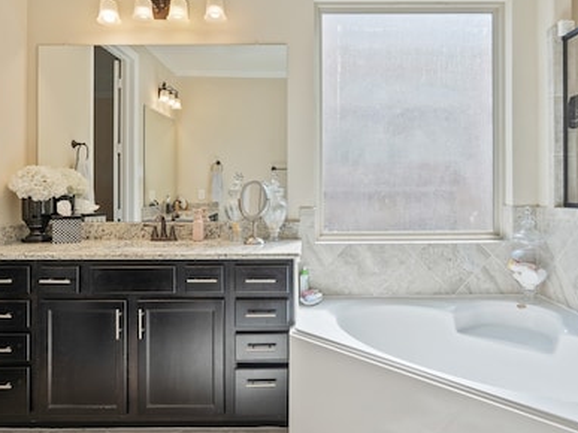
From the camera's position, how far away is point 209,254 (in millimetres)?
2079

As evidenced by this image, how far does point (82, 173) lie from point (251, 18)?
54.7 inches

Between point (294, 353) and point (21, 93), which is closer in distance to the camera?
point (294, 353)

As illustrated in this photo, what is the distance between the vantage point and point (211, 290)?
6.88 feet

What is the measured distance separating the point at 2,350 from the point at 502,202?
2.82 m

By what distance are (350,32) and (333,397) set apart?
2.08 m

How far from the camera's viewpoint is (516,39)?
240cm

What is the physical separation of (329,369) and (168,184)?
1486 millimetres

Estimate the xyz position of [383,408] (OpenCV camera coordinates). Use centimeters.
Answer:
(36, 72, 159)

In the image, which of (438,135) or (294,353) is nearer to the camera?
(294,353)

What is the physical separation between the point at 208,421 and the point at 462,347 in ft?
4.40

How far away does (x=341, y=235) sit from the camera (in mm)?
2609

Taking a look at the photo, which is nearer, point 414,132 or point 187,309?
point 187,309

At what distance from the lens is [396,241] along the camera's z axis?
2.51 metres

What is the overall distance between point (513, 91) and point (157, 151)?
2.17 metres

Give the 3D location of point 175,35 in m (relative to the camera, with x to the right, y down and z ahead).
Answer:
(-0.68, -1.10, 2.58)

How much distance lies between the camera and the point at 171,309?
210cm

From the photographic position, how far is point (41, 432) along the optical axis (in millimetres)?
2203

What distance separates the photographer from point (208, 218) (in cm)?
260

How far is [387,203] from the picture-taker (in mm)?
2600

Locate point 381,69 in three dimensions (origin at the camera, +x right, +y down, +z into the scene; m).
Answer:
(0.58, -0.92, 2.58)
